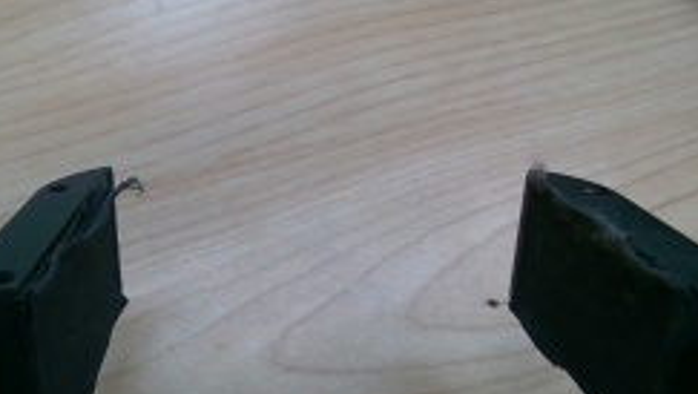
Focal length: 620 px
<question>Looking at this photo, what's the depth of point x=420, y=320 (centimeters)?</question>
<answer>12.6 centimeters</answer>
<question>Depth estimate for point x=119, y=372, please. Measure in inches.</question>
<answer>4.2 inches</answer>
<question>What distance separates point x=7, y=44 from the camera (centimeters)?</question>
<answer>13.9 centimeters</answer>
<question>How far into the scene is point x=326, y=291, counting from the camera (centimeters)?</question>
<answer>12.4 centimeters</answer>
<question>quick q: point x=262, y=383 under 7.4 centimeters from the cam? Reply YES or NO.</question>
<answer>NO</answer>
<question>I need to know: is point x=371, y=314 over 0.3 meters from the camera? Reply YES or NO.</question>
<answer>NO</answer>
